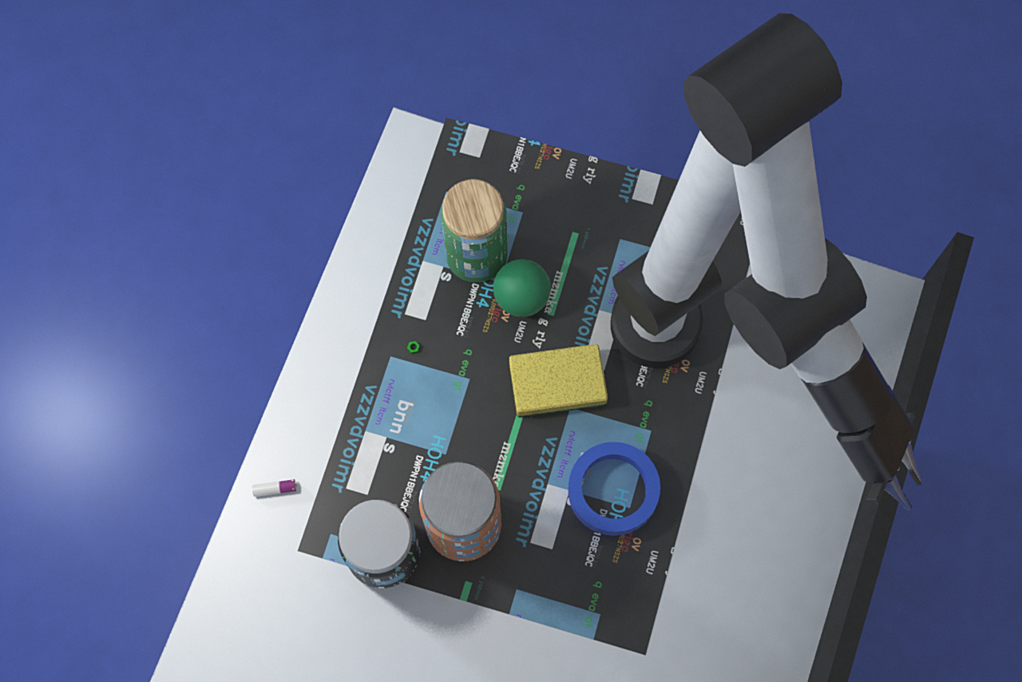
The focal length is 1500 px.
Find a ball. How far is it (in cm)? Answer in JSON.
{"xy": [521, 287], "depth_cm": 175.7}
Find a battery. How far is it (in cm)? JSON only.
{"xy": [274, 488], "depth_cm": 174.0}
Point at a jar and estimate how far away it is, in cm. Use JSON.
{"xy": [461, 510], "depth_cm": 159.2}
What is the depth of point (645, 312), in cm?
164.2
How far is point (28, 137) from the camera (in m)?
2.722
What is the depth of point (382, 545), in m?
1.627
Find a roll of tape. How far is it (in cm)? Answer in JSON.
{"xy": [629, 457], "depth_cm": 173.8}
